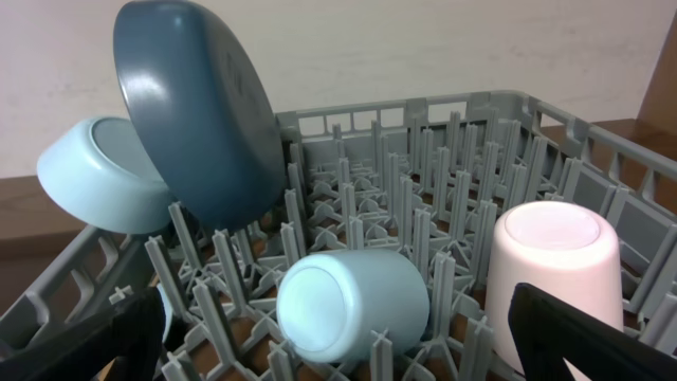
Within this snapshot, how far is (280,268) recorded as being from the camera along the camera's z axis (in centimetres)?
33.6

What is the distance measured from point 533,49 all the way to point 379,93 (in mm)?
267

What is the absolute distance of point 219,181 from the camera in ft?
0.768

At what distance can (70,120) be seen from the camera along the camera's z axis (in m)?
0.577

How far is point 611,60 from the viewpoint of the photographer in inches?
23.17

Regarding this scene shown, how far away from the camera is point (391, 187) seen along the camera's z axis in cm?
38.7

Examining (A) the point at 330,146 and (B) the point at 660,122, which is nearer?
(A) the point at 330,146

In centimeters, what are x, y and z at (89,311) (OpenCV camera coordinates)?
(-18.4, 9.2, 25.4)

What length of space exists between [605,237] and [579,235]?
0.038 ft

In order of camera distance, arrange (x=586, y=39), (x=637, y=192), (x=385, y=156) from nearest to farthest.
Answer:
(x=637, y=192), (x=385, y=156), (x=586, y=39)

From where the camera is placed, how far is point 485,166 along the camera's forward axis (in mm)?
376

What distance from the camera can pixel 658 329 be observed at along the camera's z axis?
9.01 inches

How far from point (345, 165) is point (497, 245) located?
24.5 cm

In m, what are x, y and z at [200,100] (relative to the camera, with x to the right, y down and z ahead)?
(-0.086, -0.056, 0.217)

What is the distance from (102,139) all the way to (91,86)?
0.353m

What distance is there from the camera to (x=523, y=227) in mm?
190

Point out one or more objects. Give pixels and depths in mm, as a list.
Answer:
- blue cup [354, 302]: 181 mm

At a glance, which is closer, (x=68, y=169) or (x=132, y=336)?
(x=132, y=336)
